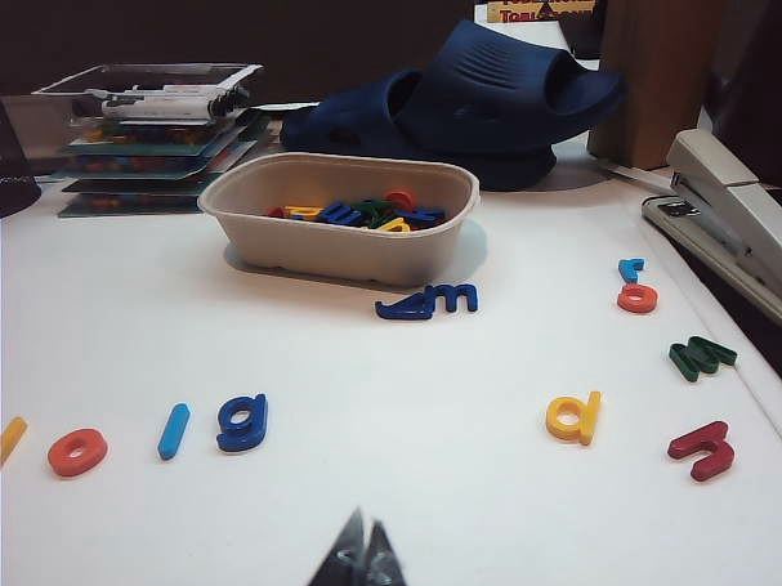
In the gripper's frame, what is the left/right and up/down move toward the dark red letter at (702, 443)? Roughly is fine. 5 in right and 4 in down
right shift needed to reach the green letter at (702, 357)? yes
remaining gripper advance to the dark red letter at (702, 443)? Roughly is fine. approx. 5 in
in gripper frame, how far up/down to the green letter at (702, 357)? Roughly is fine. 4 in down
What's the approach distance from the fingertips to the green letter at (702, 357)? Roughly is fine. approx. 8 in
